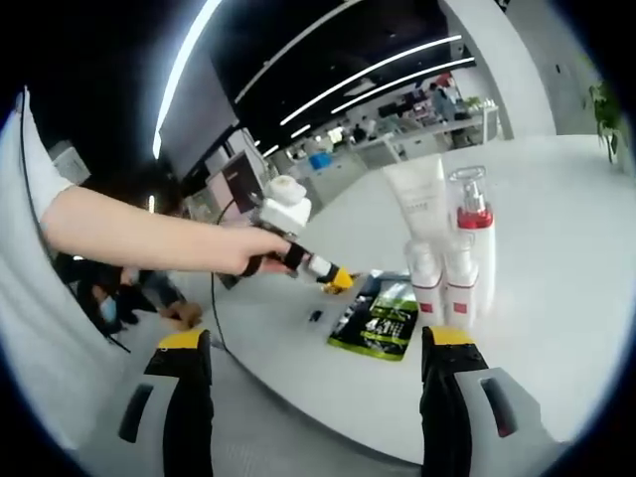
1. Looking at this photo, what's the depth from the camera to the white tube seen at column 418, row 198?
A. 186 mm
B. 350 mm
A.
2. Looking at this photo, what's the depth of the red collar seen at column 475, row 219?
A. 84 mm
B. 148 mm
B.
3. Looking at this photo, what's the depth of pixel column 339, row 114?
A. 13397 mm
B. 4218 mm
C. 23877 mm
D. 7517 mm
B.
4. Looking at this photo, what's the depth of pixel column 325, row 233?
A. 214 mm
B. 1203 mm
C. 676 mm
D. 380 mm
C.
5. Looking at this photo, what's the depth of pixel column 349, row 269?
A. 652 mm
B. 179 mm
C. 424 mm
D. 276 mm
C.
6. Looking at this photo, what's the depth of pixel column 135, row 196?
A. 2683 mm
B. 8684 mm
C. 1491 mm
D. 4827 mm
A.
